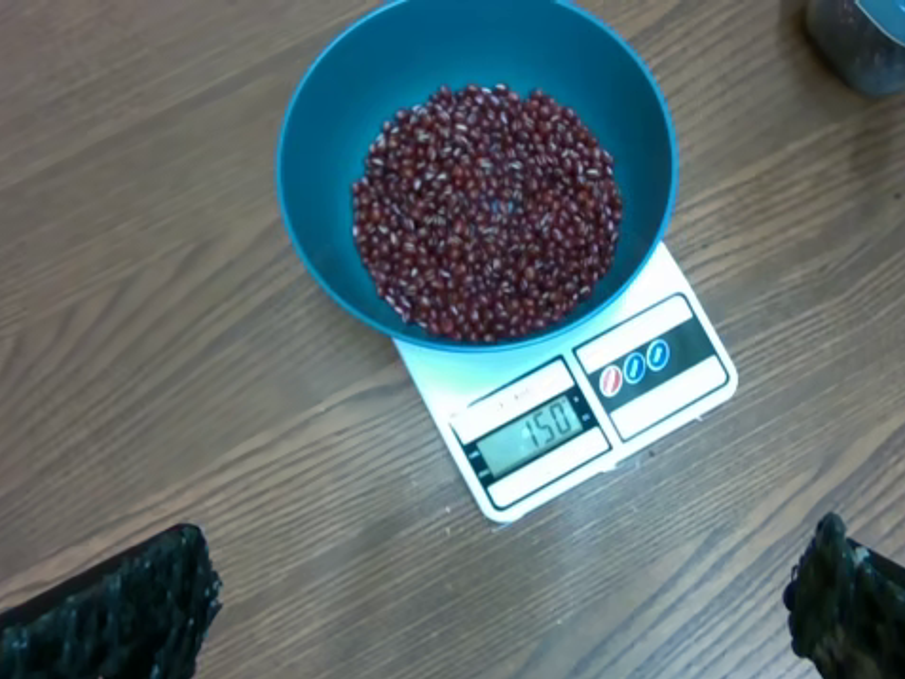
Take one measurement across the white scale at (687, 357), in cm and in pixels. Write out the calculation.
Actual span: about 15.2 cm
Edges: (444, 436), (698, 305)
Apparent span = sqrt((698 - 444)^2 + (436 - 305)^2) = 286 px
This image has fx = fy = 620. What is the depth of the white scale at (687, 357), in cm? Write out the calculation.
Distance = focal length * actual span / apparent span = 620 * 15.2 / 286 = 33.0 cm
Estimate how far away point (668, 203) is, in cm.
25.4
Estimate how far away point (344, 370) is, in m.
0.34
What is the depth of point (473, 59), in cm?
30.9
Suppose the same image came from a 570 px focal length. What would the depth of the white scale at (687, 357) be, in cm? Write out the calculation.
Distance = focal length * actual span / apparent span = 570 * 15.2 / 286 = 30.3 cm
